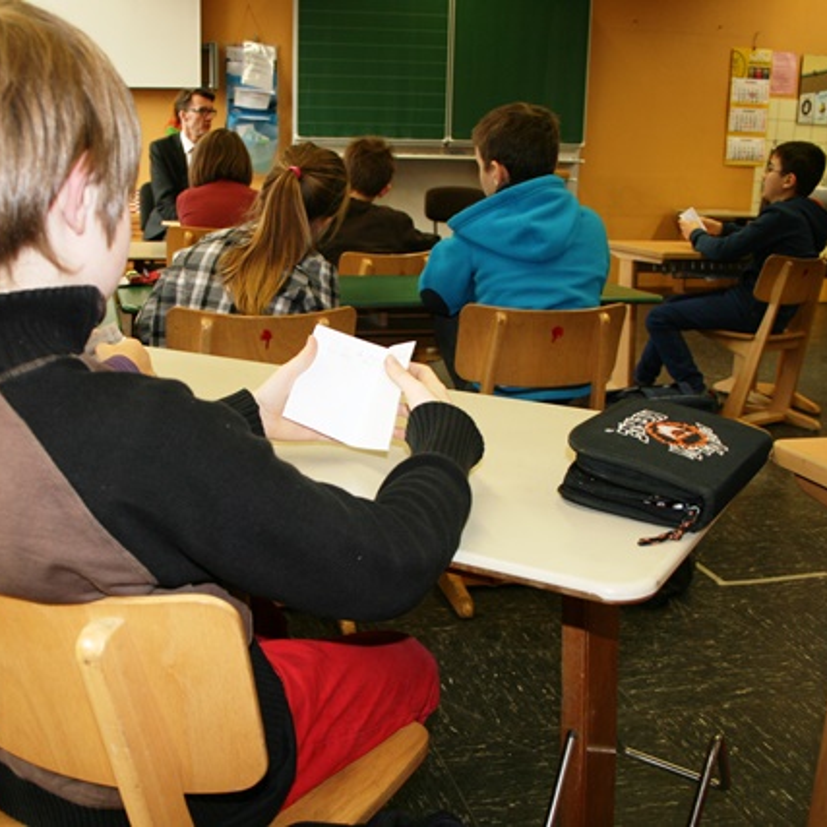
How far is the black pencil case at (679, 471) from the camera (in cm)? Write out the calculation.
Opposite edges: (566, 441), (772, 441)
Real size ~ 22.6 cm
Size in pixels = 772 - 566 = 206 px
Focal length ~ 940 px
Depth = focal length * real size / size in pixels = 940 * 22.6 / 206 = 103.1 cm
